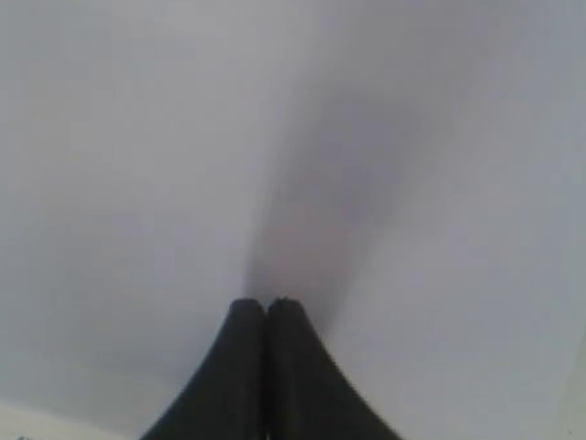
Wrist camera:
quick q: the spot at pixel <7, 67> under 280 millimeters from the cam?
yes

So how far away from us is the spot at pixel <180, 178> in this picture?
about 127 millimeters

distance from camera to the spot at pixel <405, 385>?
about 134 millimeters

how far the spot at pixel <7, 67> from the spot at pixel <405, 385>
about 102 millimeters

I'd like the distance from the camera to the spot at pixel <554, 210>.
about 134 millimeters

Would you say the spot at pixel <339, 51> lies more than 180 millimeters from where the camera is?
no

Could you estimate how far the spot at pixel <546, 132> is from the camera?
about 132 millimeters

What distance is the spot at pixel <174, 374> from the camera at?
about 131 millimeters

